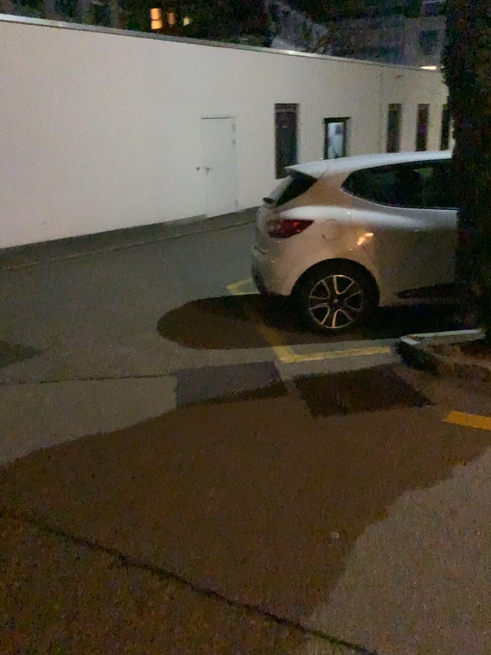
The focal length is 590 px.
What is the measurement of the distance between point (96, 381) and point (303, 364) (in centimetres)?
145

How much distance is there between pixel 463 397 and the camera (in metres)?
3.46

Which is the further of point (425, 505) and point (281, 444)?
point (281, 444)

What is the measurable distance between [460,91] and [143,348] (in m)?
2.88

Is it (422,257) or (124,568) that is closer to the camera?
(124,568)

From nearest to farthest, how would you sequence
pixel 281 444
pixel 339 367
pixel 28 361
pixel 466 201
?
1. pixel 281 444
2. pixel 466 201
3. pixel 339 367
4. pixel 28 361

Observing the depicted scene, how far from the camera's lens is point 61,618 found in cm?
198

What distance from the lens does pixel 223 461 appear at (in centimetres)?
292

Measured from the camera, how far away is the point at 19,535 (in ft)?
8.00

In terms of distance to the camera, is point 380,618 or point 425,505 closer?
point 380,618

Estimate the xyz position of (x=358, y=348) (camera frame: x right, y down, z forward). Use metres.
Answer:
(0.85, 0.15, 4.42)

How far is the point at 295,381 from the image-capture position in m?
3.86

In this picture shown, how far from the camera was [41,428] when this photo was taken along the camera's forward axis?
3433 millimetres

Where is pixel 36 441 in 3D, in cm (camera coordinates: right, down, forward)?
(-117, 64, 327)

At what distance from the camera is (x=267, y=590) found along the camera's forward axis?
6.65 ft

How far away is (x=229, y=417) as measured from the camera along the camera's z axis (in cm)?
342

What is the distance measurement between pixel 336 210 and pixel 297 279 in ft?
2.05

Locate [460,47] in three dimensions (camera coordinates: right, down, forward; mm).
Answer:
(1179, -1533, 3212)

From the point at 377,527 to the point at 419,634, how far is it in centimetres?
55

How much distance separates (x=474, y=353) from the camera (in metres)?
3.86

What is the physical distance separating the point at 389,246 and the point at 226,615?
3.34 meters

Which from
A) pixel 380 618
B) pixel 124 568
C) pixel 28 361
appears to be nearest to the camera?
pixel 380 618

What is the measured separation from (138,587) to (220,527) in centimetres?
43
